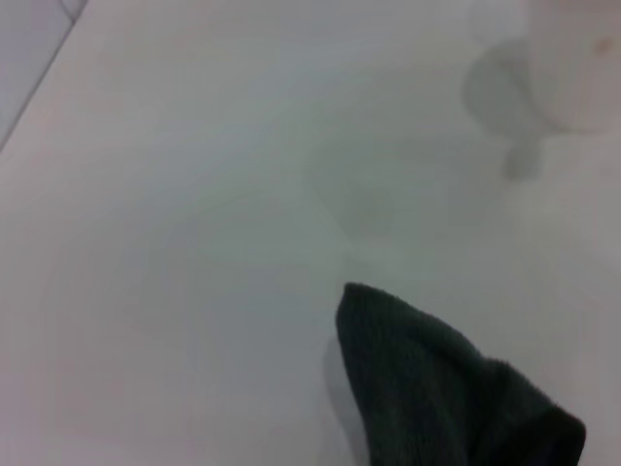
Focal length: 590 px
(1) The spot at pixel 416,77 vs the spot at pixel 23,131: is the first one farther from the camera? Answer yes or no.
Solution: No
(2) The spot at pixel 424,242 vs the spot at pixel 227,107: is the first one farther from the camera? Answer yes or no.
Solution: No
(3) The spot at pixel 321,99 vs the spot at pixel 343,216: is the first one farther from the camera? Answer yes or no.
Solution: Yes
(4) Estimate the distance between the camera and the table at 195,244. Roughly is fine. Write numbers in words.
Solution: Three hundred eight millimetres
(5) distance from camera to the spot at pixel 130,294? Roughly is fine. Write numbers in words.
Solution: Three hundred one millimetres
